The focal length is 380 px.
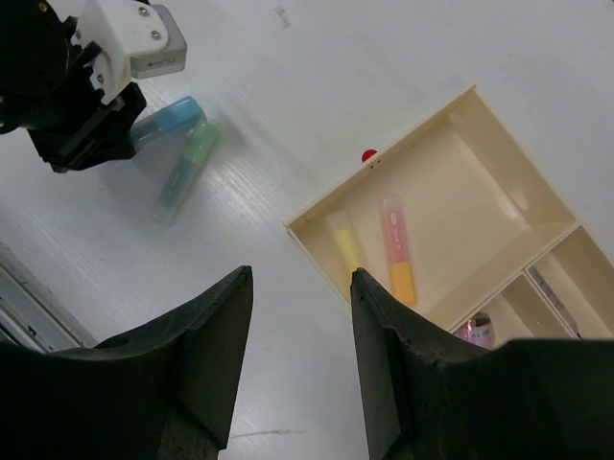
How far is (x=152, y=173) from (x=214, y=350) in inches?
13.67

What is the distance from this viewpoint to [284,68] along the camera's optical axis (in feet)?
1.36

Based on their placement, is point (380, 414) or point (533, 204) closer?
point (380, 414)

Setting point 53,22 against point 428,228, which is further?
point 428,228

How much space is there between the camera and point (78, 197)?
0.39 meters

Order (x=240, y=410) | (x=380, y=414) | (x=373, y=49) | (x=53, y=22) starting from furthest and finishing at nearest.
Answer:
(x=373, y=49), (x=240, y=410), (x=53, y=22), (x=380, y=414)

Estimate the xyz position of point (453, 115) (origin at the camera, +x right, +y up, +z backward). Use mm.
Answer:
(149, 121, -404)

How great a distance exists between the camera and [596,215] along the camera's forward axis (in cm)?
42.6

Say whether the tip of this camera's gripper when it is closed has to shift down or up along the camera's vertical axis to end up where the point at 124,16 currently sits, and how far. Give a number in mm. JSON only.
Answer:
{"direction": "up", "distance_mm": 153}

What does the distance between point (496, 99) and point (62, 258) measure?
0.51m

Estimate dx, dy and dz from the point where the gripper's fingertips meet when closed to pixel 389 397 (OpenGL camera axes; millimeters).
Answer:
(20, -14, 77)

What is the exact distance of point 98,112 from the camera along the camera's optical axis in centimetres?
27.8

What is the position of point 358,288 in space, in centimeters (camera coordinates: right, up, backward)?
(1.4, -2.0, -12.5)

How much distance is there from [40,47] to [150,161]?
0.20 m

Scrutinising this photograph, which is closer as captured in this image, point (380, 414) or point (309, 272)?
point (380, 414)

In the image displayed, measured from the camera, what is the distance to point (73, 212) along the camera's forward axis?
15.38 inches

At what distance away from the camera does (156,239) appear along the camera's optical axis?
39.4 centimetres

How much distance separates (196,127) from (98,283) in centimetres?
19.1

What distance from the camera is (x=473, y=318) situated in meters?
0.37

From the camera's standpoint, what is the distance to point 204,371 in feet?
0.29

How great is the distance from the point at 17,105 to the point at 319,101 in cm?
27.1

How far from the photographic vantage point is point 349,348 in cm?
39.8

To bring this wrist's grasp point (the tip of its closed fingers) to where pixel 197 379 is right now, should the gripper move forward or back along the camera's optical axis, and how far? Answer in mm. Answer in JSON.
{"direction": "back", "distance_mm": 65}

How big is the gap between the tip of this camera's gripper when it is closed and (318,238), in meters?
0.25

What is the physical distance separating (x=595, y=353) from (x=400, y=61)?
0.45m

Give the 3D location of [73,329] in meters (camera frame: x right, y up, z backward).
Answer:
(-0.250, -0.105, -0.385)

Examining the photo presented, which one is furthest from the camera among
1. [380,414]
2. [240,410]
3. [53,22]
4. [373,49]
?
[373,49]
